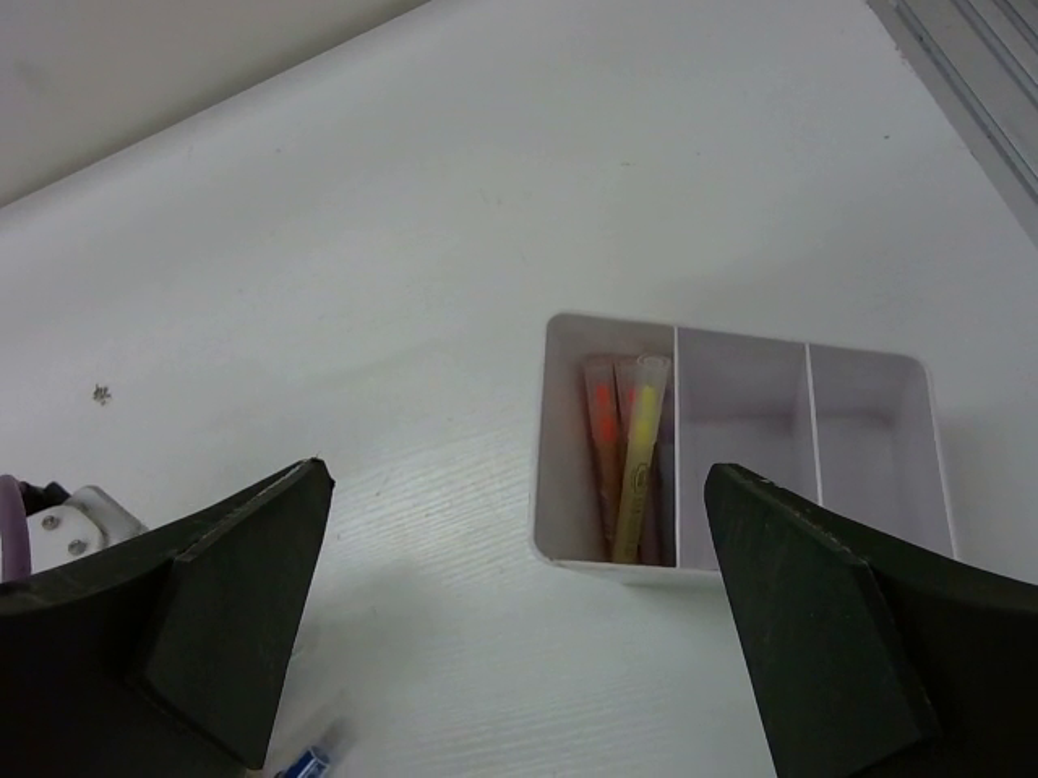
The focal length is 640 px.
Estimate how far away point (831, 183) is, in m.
0.371
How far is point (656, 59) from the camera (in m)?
0.443
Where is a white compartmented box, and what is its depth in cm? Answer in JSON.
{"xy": [834, 422], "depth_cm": 31.7}
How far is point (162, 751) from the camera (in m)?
0.082
